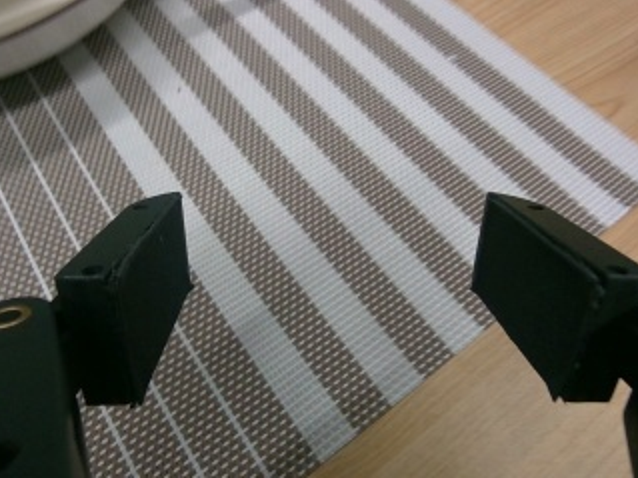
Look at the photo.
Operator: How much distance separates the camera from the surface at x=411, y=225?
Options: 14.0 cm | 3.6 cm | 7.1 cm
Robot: 14.0 cm
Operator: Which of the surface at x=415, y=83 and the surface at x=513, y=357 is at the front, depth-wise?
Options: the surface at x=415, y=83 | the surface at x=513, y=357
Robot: the surface at x=513, y=357
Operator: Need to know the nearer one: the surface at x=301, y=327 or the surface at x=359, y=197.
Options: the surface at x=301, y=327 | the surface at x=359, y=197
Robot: the surface at x=301, y=327
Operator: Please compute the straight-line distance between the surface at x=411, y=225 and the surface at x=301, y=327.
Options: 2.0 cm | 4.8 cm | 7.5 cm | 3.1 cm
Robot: 4.8 cm
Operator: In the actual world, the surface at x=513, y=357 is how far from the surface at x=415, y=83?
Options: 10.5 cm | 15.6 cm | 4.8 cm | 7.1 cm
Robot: 10.5 cm
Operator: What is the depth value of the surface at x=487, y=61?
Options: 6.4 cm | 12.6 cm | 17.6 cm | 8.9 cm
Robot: 17.6 cm
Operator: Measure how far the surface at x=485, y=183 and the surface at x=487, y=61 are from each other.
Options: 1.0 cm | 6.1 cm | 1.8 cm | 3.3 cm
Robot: 6.1 cm
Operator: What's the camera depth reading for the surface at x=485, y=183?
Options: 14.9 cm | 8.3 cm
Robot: 14.9 cm
